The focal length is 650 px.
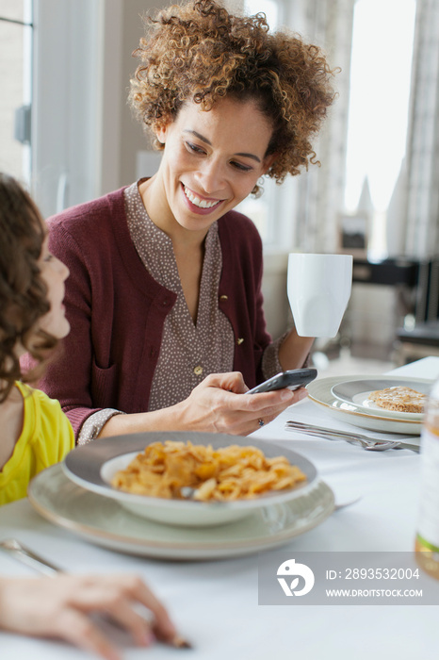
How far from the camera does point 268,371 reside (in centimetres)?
170

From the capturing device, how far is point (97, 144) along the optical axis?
2301 millimetres

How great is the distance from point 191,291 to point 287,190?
298 centimetres

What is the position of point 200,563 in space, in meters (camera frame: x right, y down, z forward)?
(-0.02, 0.22, 0.60)

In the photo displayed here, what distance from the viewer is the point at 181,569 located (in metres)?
0.59

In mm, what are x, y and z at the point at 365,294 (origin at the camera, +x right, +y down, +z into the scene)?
(1252, -302, 5523)

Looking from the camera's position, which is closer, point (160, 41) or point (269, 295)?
point (160, 41)

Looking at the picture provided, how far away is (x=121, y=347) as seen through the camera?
1431 millimetres

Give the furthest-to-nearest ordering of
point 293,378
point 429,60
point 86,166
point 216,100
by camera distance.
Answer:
point 429,60 → point 86,166 → point 216,100 → point 293,378

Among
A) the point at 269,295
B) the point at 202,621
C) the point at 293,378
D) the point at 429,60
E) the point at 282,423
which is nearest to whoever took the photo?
the point at 202,621

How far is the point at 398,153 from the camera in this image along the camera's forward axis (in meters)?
5.38

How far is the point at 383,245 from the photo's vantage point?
18.3ft

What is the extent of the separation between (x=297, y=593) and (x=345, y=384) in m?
0.72

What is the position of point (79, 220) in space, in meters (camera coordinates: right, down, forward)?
(-0.30, -0.24, 1.40)

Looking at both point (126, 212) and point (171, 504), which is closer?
point (171, 504)

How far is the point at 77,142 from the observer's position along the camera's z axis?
230cm

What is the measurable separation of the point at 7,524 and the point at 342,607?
1.11 feet

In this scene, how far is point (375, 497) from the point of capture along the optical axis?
80 centimetres

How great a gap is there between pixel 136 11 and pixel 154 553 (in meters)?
2.21

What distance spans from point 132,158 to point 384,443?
1.75m

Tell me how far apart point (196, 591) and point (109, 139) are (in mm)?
2015

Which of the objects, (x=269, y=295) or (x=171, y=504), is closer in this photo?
(x=171, y=504)

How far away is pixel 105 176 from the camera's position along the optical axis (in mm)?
2324
